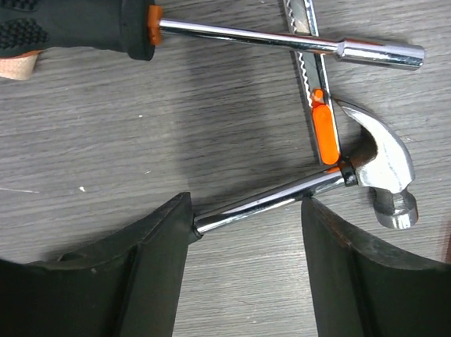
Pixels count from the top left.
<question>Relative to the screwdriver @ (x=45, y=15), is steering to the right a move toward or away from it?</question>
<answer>Away from.</answer>
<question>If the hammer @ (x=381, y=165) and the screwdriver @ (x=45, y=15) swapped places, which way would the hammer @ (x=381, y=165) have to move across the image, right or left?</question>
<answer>Left.</answer>
